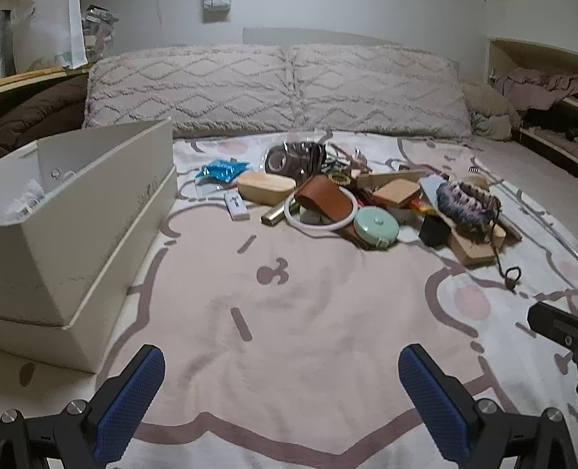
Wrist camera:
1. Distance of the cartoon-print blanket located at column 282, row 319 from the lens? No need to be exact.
~19cm.
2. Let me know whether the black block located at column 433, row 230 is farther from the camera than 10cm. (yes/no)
Yes.
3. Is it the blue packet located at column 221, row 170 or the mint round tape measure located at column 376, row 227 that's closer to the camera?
The mint round tape measure.
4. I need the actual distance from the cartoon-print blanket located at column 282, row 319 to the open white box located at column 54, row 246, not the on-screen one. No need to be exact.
~16cm.
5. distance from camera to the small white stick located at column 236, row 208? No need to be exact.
~33cm.
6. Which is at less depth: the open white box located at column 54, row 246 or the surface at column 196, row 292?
The open white box located at column 54, row 246.
